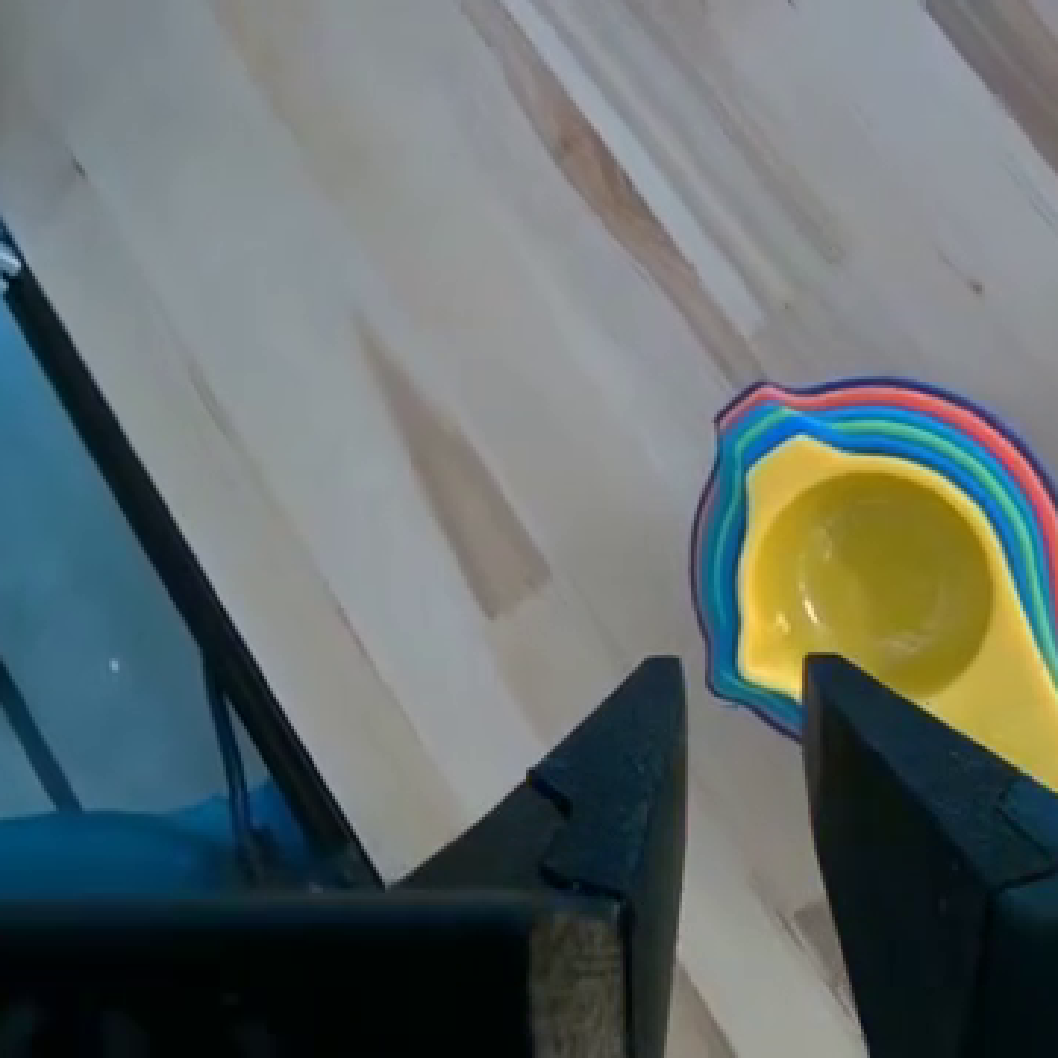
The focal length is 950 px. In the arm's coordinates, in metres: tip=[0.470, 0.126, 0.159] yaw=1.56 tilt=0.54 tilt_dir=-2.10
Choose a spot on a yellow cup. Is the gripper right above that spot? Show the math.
Yellow cup: at (880, 589)
Spot straight below the gripper: (932, 583)
Error right in the image ~ -0.011 m
Error up in the image ~ -0.002 m
Image right, in the arm's axes = (cos(yaw), sin(yaw)) = (cos(1.56), sin(1.56)) = (0.011, 1.000)
Image up, in the arm's axes = (-sin(yaw), cos(yaw)) = (-1.000, 0.011)
Move = error right * image right + error up * image up = -0.011 * (0.011, 1.000) + (-0.002) * (-1.000, 0.011) = (0.002, -0.011) m
Goal = tip + move = (0.470, 0.126) + (0.002, -0.011) = (0.472, 0.115) m
Length of the move = sqrt(0.002**2 + (-0.011)**2) = 0.011 m
Lined up (within 0.02 m)? 0.011 < 0.02, so yes
